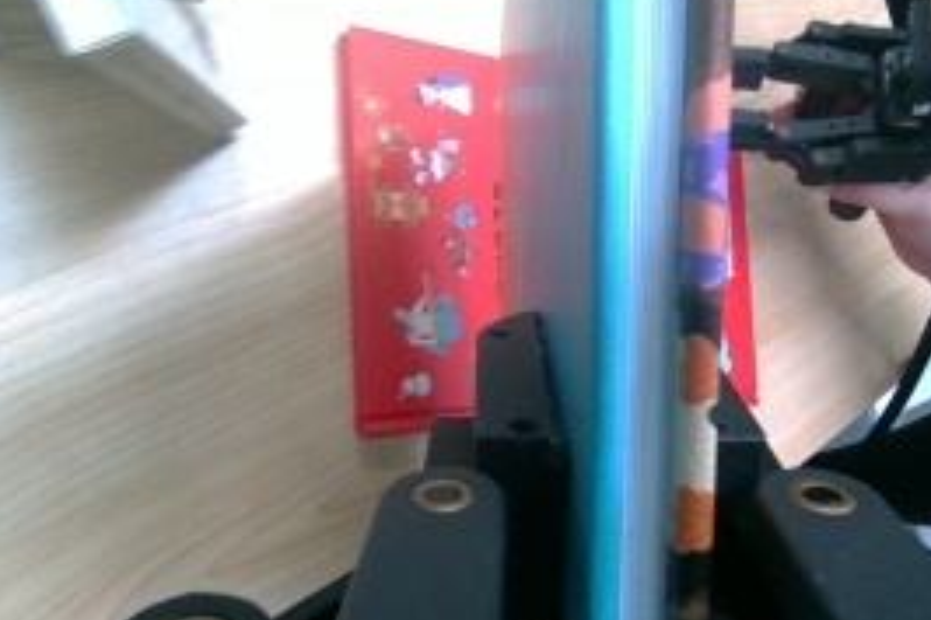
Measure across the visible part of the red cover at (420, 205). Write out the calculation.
Real size ≈ 17.3 cm
Edges: (420, 43), (420, 429)
Size in the image = 429 − 43 = 386 px
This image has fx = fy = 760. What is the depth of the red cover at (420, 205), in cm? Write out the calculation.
Depth = focal length × real size / size in the image = 760 × 17.3 / 386 = 34.1 cm
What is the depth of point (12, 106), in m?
0.27
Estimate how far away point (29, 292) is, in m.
0.27
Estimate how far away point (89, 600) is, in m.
0.27
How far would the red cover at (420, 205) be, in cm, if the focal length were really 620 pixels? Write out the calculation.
Depth = focal length × real size / size in the image = 620 × 17.3 / 386 = 27.8 cm
